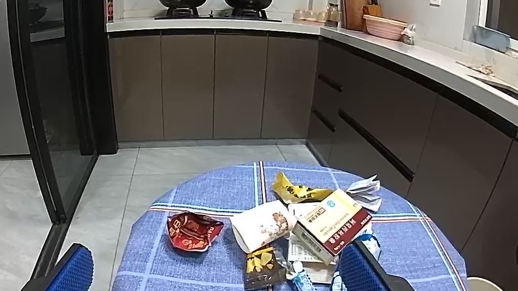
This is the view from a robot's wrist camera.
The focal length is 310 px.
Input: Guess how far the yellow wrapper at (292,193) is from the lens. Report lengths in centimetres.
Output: 54.6 centimetres
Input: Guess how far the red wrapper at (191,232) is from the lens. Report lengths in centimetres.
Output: 46.9 centimetres
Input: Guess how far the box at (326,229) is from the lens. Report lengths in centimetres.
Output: 40.5 centimetres
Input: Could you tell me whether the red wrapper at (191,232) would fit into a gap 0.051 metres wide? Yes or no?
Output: No
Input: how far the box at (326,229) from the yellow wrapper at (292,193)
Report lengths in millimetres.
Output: 147 millimetres
